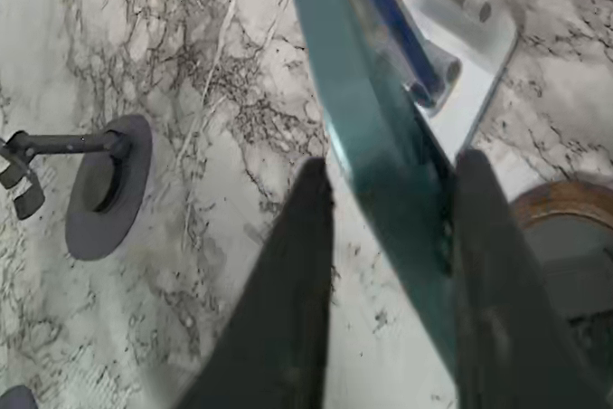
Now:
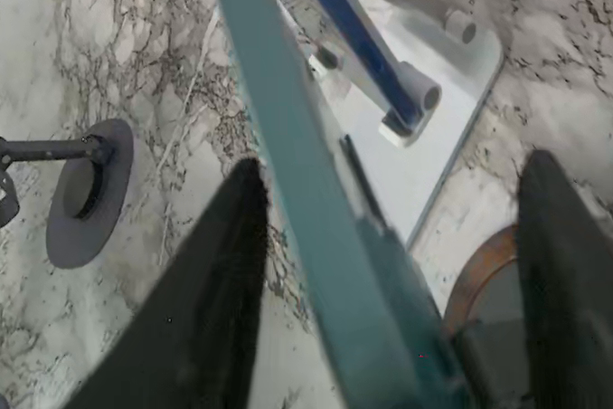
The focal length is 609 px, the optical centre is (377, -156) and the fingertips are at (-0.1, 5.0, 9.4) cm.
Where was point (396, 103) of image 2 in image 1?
[422, 75]
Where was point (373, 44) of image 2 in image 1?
[402, 18]
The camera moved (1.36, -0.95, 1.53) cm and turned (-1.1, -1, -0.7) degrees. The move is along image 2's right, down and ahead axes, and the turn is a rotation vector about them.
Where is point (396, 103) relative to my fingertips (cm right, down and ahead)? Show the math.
In image 1: (422, 75)
Lens distortion: small
Corrected for the turn = (422, 75) rotated by (1.1, 1, 0.7) degrees = (430, 63)
Disparity in y = 63 - 103 = -40 px
Pixels from centre = 63 - (-156) = 219 px
Depth = (focal length × move down - pixels from centre × move ahead) / disparity = (609 × (-0.95) - 219 × 1.53) / (-40) = (-578.55 - 335.07) / (-40) = -913.62 / (-40) = 22.8 cm
Right of the camera ≈ 0.7 cm
Down from the camera ≈ 9.1 cm
From the fingertips = (right, down, depth) - fingertips = (0.7, 9.1, 22.8) - (-0.1, 5.0, 9.4) = (0.8, 4.1, 13.4) cm
Between the fingers? no
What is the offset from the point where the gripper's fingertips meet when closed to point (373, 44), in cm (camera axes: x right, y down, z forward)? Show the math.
In image 1: (402, 18)
Lens distortion: small
Corrected for the turn = (402, 18) rotated by (1.1, 1, 0.7) degrees = (410, 6)
Disparity in y = 6 - 44 = -38 px
Pixels from centre = 6 - (-156) = 162 px
Depth = (focal length × move down - pixels from centre × move ahead) / disparity = (609 × (-0.95) - 162 × 1.53) / (-38) = (-578.55 - 247.86) / (-38) = -826.41 / (-38) = 21.7 cm
Right of the camera ≈ -0.1 cm
Down from the camera ≈ 6.7 cm
From the fingertips = (right, down, depth) - fingertips = (-0.1, 6.7, 21.7) - (-0.1, 5.0, 9.4) = (0.0, 1.7, 12.3) cm
Between the fingers? no
